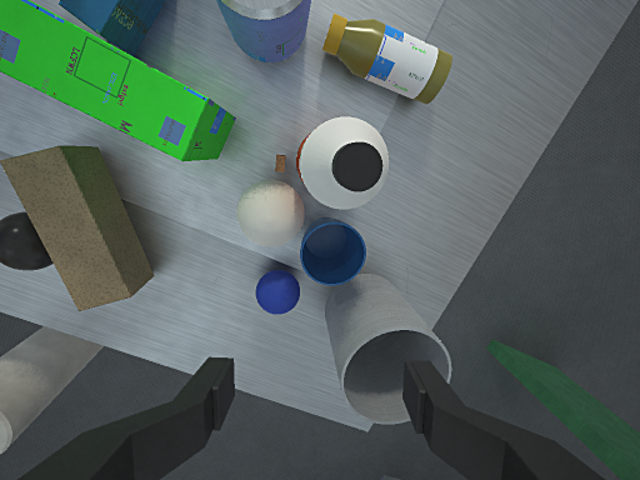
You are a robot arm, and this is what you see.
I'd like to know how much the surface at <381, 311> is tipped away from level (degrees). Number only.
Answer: 90
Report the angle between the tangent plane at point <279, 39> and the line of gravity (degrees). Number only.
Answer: 0
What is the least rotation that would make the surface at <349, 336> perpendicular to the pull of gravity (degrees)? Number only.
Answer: 90
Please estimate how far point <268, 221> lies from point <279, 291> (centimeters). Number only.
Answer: 8.2
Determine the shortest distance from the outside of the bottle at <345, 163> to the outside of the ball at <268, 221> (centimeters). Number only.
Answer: 1.1
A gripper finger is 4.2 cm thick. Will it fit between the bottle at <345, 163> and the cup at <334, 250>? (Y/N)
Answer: N
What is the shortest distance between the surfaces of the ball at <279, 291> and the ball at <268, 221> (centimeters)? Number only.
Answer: 3.3
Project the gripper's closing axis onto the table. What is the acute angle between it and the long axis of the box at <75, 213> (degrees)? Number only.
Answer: 75
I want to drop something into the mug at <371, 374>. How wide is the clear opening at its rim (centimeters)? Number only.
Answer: 9.4
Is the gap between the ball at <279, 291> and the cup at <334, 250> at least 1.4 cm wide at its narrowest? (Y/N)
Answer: Y
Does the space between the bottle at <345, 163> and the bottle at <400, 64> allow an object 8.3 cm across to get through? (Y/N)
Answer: N
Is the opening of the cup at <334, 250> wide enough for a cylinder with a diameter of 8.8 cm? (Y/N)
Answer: N
